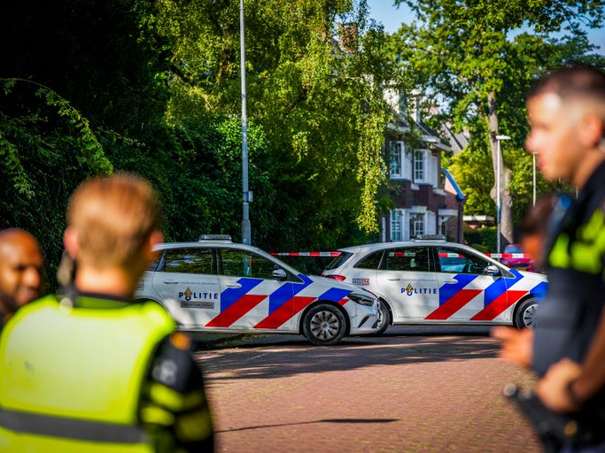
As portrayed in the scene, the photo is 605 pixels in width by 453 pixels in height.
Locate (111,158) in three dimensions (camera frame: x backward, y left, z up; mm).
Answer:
(-16858, 3096, 1096)

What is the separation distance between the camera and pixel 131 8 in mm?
17686

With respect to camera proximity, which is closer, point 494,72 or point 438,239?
point 438,239

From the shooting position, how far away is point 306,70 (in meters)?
29.9

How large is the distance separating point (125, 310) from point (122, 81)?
15.2 m

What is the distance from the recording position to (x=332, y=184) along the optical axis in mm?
31387

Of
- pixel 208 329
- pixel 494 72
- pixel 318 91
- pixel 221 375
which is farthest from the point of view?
pixel 494 72

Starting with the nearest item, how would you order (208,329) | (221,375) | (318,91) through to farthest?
1. (221,375)
2. (208,329)
3. (318,91)

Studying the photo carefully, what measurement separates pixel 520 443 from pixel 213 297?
826 cm

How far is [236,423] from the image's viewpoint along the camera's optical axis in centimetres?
872

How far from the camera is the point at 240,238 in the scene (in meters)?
28.3

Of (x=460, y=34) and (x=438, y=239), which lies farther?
(x=460, y=34)

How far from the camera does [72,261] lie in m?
3.07

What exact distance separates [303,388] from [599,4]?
121 ft

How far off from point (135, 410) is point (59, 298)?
1.29 feet

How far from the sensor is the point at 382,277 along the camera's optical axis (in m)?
17.7

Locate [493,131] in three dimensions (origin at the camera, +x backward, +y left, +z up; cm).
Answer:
(-4699, -864, 430)

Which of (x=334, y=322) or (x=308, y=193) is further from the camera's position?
(x=308, y=193)

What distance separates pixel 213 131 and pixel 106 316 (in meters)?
26.7

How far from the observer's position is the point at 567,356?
2.59m

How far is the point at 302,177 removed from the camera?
30735 millimetres

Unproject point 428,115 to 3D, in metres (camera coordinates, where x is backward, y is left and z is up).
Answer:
(-49.16, -5.94, 5.25)

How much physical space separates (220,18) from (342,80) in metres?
4.73
